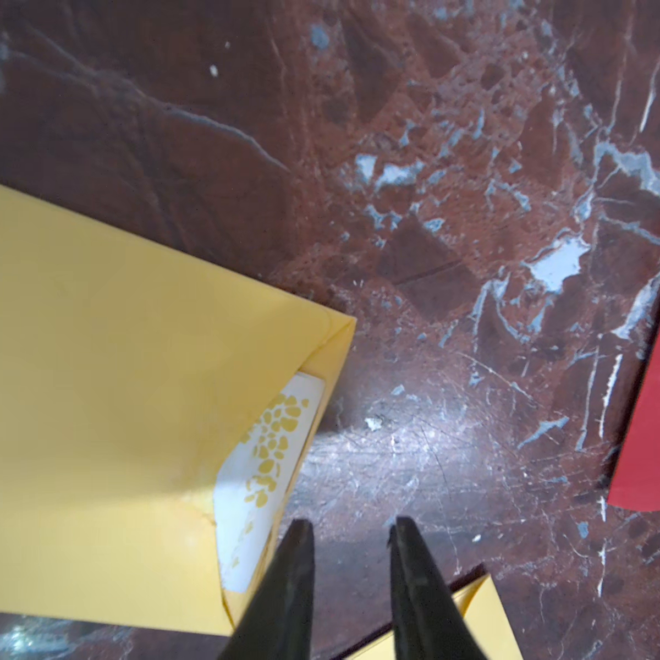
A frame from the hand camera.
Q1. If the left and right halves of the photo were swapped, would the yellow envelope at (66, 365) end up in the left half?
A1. no

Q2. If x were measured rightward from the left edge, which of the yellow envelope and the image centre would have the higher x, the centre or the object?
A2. the centre

